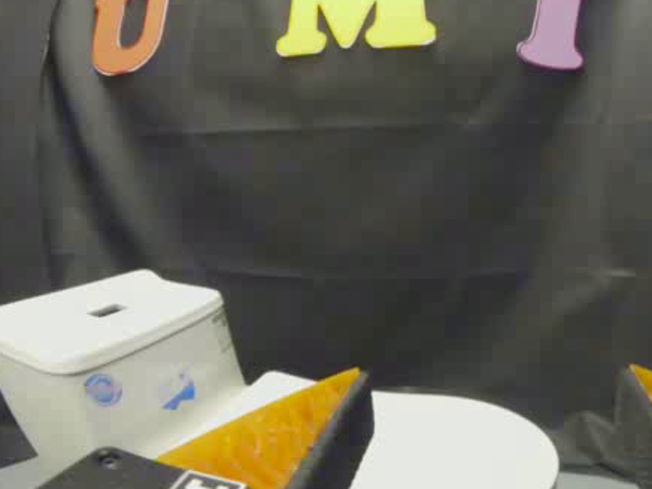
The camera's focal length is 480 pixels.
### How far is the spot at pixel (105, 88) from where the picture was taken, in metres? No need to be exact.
1.33 m.

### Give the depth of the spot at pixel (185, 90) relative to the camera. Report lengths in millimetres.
1229 mm.

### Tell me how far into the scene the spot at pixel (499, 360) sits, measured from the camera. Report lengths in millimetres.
1100 mm.

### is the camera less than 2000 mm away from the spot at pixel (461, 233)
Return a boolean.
True

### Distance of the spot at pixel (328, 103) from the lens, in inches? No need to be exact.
43 in.

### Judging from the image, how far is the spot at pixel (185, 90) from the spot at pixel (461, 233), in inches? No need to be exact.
34 in.

